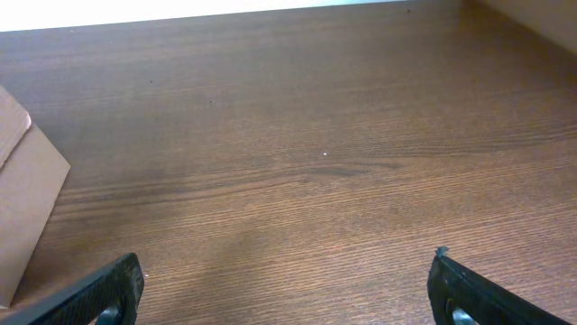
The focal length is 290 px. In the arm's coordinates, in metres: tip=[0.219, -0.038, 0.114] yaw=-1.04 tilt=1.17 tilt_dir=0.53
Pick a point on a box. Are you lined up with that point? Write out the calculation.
Box: pixel (22, 199)
Where the gripper would land if it went straight down: below the image
Gap right in the image ≈ -0.207 m
Gap up in the image ≈ 0.091 m
Image right, in the arm's axes = (cos(yaw), sin(yaw)) = (cos(-1.04), sin(-1.04)) = (0.506, -0.862)
Image up, in the arm's axes = (-sin(yaw), cos(yaw)) = (0.862, 0.506)
Move = gap right · image right + gap up · image up = -0.207 · (0.506, -0.862) + 0.091 · (0.862, 0.506) = (-0.026, 0.224) m
New position = tip + move = (0.219, -0.038) + (-0.026, 0.224) = (0.193, 0.186) m
Length of the move = √((-0.026)² + 0.224²) = 0.226 m
Lined up (within 0.02 m)? 0.226 ≥ 0.02, so no
